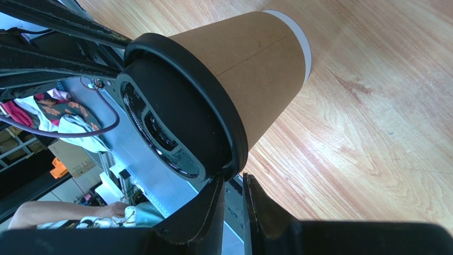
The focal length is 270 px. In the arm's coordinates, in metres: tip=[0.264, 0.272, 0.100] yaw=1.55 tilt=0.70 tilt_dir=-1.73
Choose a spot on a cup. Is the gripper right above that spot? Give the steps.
Cup: pixel (221, 80)
Going straight down, the gripper lands at: (311, 103)
Gap right in the picture ≈ -0.013 m
Gap up in the picture ≈ 0.053 m
Picture right, in the arm's axes = (cos(yaw), sin(yaw)) = (cos(1.55), sin(1.55)) = (0.021, 1.000)
Picture up, in the arm's axes = (-sin(yaw), cos(yaw)) = (-1.000, 0.021)
Move = gap right × picture right + gap up × picture up = -0.013 × (0.021, 1.000) + 0.053 × (-1.000, 0.021) = (-0.053, -0.012) m
Target = tip + move = (0.264, 0.272) + (-0.053, -0.012) = (0.211, 0.260) m
Length of the move = √((-0.053)² + (-0.012)²) = 0.054 m
Lined up (within 0.02 m)? 0.054 ≥ 0.02, so no
